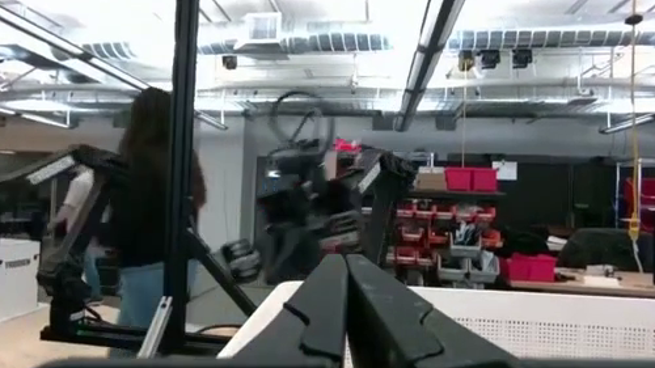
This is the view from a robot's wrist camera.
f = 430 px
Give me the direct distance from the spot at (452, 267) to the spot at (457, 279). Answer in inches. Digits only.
2.4

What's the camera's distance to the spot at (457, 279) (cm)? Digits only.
210.2

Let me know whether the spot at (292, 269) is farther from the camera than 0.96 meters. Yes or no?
No

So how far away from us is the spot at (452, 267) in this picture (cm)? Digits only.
212.6

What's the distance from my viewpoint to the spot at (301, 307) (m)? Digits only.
0.073

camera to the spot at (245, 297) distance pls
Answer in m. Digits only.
0.756

